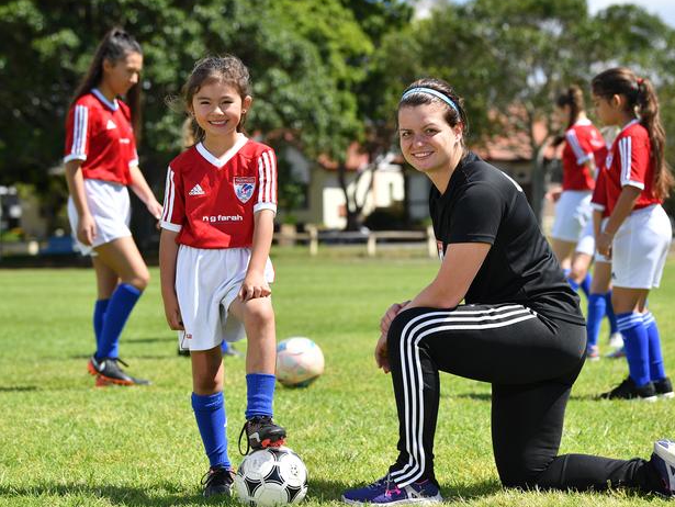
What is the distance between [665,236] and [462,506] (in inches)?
133

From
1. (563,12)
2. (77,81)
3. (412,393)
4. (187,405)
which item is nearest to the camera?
(412,393)

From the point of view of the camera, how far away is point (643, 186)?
247 inches

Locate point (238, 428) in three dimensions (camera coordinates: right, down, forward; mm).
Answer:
(-598, 1059, 5713)

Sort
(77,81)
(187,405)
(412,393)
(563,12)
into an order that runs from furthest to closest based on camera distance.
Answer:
1. (563,12)
2. (77,81)
3. (187,405)
4. (412,393)

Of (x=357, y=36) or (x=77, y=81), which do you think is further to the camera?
(x=357, y=36)

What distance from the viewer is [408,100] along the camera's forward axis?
3939 millimetres

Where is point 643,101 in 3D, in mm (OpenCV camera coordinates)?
(2090, -1037, 6447)

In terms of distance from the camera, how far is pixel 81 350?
9.84 meters

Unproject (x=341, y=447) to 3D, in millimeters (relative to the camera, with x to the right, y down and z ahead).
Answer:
(24, 1042, 5080)

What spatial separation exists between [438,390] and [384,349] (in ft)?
1.00

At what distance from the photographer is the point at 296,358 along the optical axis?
694 centimetres

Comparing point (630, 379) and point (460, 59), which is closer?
point (630, 379)

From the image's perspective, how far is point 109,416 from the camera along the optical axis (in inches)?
237

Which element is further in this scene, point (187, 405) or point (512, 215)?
point (187, 405)

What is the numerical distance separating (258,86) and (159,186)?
18.0ft

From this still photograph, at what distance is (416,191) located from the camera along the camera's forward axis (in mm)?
66820

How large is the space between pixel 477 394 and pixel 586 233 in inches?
117

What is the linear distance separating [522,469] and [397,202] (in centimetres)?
5913

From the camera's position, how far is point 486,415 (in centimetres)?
593

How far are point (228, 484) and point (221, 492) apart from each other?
7cm

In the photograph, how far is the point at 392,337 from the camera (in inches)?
149

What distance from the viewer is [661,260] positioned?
252 inches
